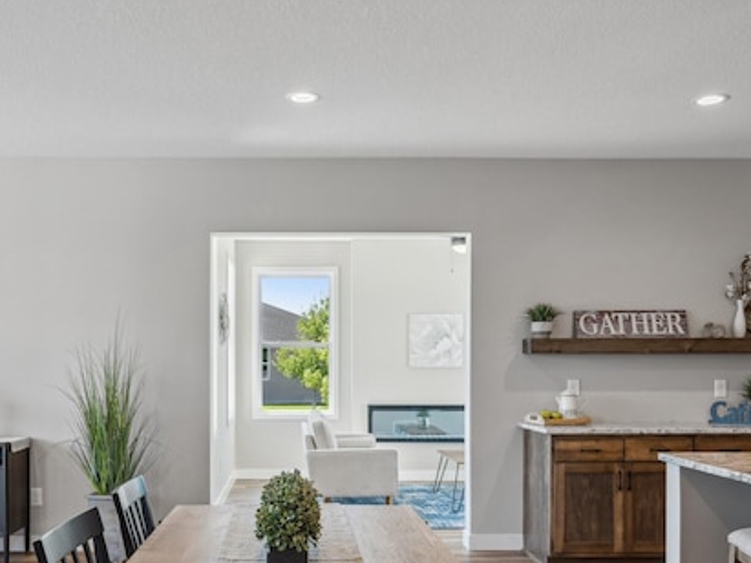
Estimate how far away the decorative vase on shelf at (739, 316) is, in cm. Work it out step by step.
Endpoints: (739, 299), (739, 337)
Real size ~ 25.6 cm
Apparent size = 337 - 299 = 38 px
Focal length ~ 810 px
Depth = focal length * real size / apparent size = 810 * 25.6 / 38 = 545.7 cm
